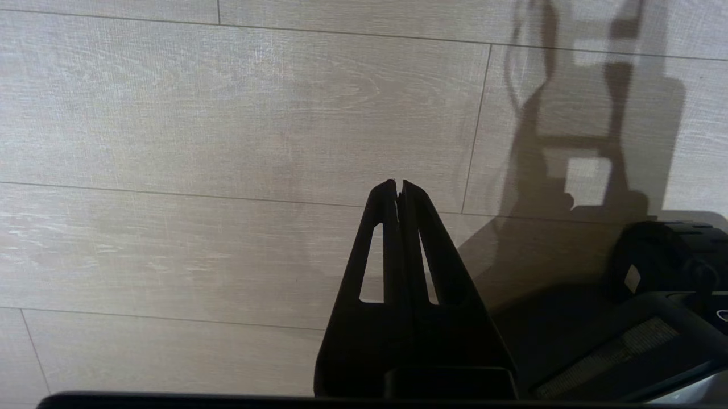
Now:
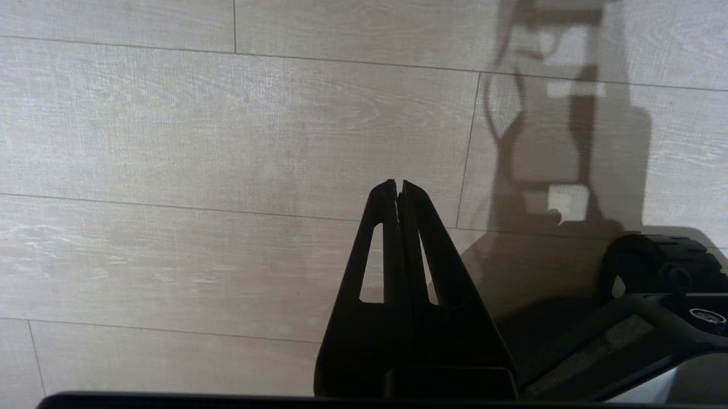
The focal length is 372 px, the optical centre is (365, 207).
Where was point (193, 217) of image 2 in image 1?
[183, 204]
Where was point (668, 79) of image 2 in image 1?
[702, 50]
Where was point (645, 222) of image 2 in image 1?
[663, 207]
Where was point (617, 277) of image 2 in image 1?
[632, 266]
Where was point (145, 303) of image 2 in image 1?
[139, 291]
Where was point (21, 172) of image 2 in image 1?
out of view
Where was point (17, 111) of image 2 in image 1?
out of view
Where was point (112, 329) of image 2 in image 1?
[107, 317]
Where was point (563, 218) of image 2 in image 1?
[576, 202]
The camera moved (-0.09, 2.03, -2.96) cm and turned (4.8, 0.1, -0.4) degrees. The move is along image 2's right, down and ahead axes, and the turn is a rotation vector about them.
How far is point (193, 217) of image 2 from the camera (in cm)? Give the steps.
In image 1: (183, 204)
Lens distortion: small
Corrected for the turn = (183, 204) rotated by (-4.8, -0.1, 0.4) degrees = (182, 234)
Shift in y = 234 - 217 = 17 px
Pixels from centre = 234 - 207 = 27 px
Depth = (focal length · move down - pixels from centre · move ahead) / shift = (372 · 2.03 - 27 · (-2.96)) / 17 = (755.16 - (-79.92)) / 17 = 835.08 / 17 = 49.1 cm
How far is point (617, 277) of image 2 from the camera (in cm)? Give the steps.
In image 1: (632, 266)
Lens distortion: small
Corrected for the turn = (632, 266) rotated by (-4.8, -0.1, 0.4) degrees = (635, 300)
Shift in y = 300 - 277 = 23 px
Pixels from centre = 300 - 207 = 93 px
Depth = (focal length · move down - pixels from centre · move ahead) / shift = (372 · 2.03 - 93 · (-2.96)) / 23 = (755.16 - (-275.28)) / 23 = 1030.44 / 23 = 44.8 cm
